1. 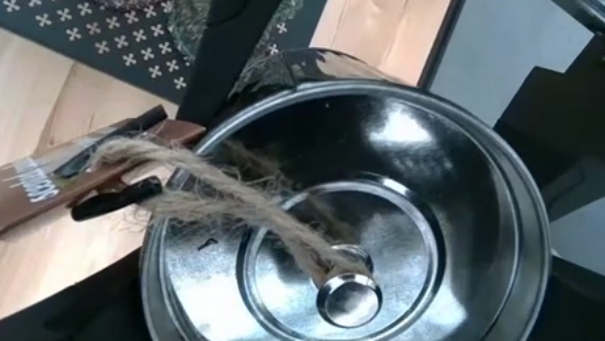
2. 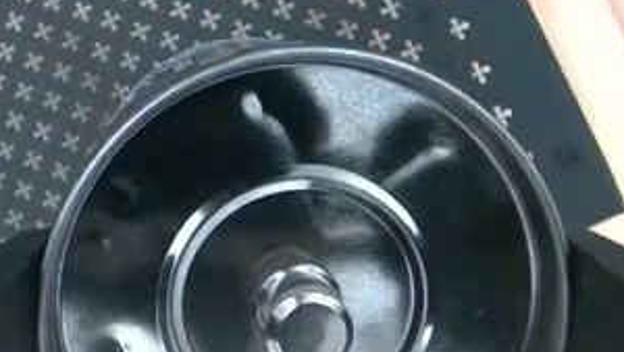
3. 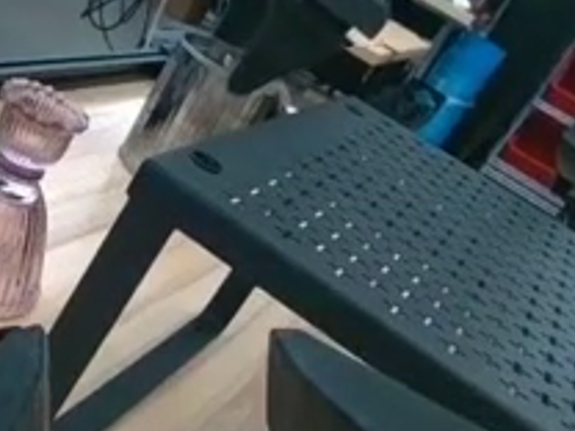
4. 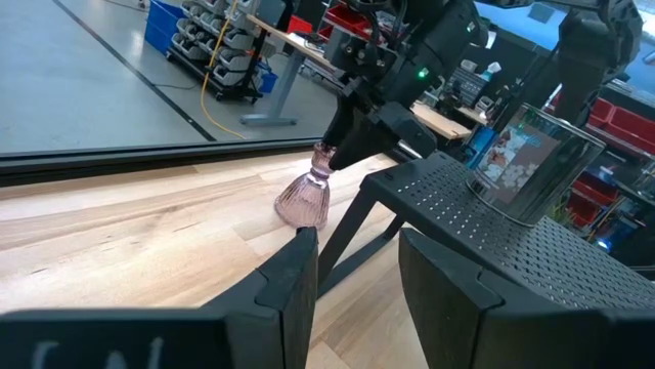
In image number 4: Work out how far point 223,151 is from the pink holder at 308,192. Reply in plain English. That's roughly 13.6 cm.
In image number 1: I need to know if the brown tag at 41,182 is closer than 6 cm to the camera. Nope
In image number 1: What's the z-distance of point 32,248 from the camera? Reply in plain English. That's 36.1 cm.
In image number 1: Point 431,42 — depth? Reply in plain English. Somewhere near 51.8 cm.
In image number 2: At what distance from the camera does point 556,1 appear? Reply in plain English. Its depth is about 35.9 cm.
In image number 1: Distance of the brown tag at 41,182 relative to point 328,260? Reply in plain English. The distance is about 6.1 cm.
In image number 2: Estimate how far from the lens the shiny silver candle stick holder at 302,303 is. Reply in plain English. 8.8 cm, roughly.
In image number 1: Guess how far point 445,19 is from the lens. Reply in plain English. It's 52.4 cm away.
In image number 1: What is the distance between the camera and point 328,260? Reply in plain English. Roughly 8.2 cm from the viewpoint.
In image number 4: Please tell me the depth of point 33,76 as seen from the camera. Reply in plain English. It's roughly 203.0 cm from the lens.
